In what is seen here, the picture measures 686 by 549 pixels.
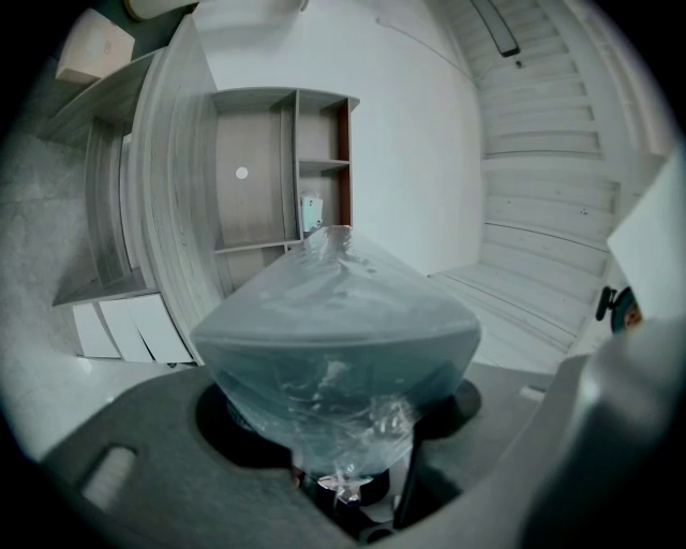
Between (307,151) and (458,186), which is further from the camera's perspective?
(458,186)

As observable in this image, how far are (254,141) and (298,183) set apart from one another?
0.993 ft

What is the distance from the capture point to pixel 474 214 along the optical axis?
118.1 cm

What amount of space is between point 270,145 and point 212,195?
31.6cm

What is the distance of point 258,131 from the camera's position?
50.9 centimetres

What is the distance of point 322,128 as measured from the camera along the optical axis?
59.4cm

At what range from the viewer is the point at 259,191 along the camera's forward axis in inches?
23.67

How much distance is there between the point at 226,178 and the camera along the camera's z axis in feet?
1.742

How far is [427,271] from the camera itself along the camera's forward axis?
44.61 inches

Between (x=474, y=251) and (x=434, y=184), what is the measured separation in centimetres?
90.8

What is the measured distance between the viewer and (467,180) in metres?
1.029

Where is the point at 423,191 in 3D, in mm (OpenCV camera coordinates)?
(514, -498, 899)

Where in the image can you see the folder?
[343,332]

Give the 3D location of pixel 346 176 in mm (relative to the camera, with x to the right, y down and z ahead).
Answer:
(19, -399, 630)

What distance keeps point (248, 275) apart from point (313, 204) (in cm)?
43.6

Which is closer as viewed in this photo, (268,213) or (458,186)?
(268,213)

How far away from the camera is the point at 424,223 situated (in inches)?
38.54

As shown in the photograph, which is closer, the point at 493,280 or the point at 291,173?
the point at 291,173
